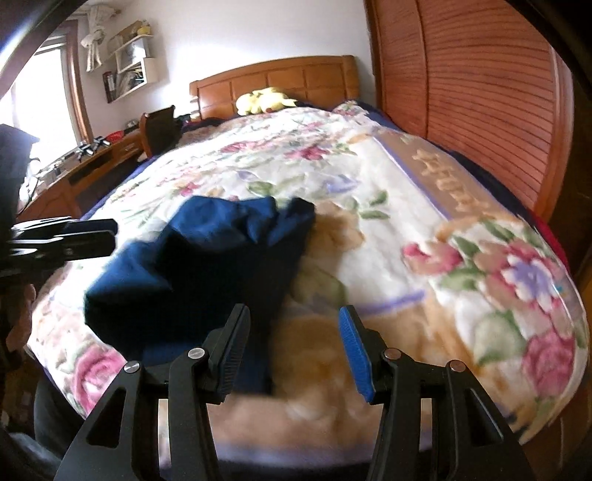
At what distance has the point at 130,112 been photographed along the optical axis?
5.048 ft

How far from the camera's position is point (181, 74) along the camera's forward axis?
1.413 m

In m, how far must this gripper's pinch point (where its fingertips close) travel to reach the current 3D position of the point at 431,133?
0.851

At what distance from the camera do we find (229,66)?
4.663 ft

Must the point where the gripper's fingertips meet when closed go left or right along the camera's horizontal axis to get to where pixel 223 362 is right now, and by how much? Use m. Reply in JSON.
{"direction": "left", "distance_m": 0.025}

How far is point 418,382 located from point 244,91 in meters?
2.044

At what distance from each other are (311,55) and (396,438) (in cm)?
211.5

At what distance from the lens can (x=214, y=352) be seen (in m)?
0.078

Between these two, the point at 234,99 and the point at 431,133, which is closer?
the point at 431,133

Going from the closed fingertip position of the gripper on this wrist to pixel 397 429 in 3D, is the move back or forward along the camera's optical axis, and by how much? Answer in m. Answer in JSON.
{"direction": "back", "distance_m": 0.085}

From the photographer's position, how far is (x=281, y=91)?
152.3cm

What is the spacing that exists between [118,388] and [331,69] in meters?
2.076

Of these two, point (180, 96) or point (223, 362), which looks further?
point (180, 96)

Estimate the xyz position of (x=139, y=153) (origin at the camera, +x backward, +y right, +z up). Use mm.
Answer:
(-1220, -1021, 684)

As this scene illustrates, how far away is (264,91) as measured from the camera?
1481 mm

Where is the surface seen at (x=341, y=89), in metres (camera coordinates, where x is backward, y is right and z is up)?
(-1.506, 0.393, 1.326)

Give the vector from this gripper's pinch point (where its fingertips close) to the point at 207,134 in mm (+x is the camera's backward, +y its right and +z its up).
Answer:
(-1347, -623, 925)

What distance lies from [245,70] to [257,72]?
9.7 cm

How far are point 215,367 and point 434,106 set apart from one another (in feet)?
2.940

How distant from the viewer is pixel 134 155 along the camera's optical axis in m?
1.203

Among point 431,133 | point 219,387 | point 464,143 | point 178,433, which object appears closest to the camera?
point 178,433

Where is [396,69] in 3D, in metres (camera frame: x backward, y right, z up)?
(-0.735, 0.471, 0.851)

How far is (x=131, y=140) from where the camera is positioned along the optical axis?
1138 mm

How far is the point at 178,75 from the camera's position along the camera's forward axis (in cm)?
141.0

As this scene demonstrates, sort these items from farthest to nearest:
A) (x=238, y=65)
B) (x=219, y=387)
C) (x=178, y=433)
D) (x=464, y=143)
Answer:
1. (x=238, y=65)
2. (x=464, y=143)
3. (x=219, y=387)
4. (x=178, y=433)

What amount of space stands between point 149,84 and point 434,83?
221.6 cm

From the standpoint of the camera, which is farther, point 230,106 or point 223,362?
point 230,106
